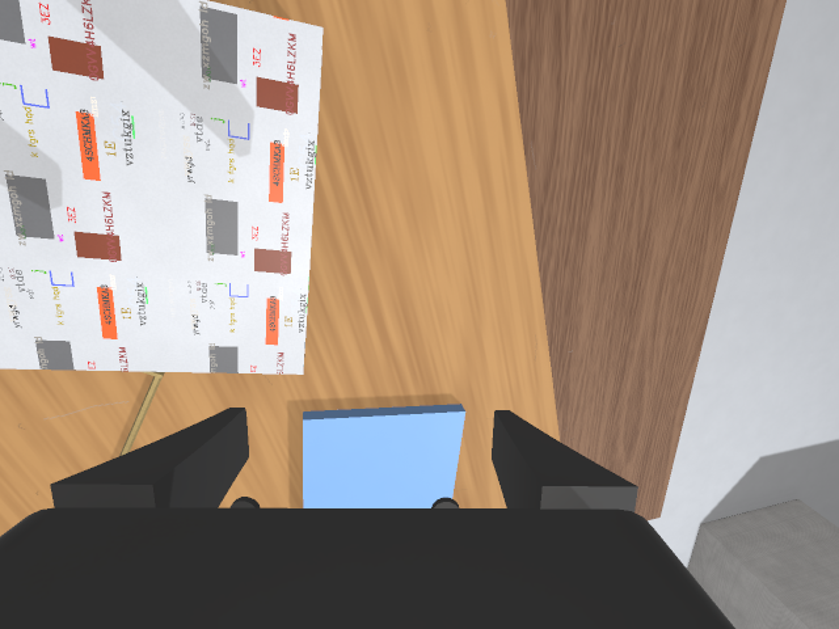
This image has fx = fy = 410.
Is the target, the book seen at (155, 186), left or right of where the fingers are?
left
Check whether the end effector's approach axis comes within 2.8 centimeters of the tile seen at (380, 456). (yes/no)
No
you're the gripper. is the spot at pixel (292, 12) less than 35 centimeters from your fingertips? (yes/no)
Yes
Describe the move, relative to the hand, that would put the fingertips at the spot at pixel (500, 144). (Unit: centimeters) Digits only. Count left and down and forward as positive.
(-5.4, -9.7, 9.5)
Report the distance the hex key seen at (142, 410) lies ahead of the fingertips along the gripper's heading. (Unit: centimeters) Digits only.
7.7
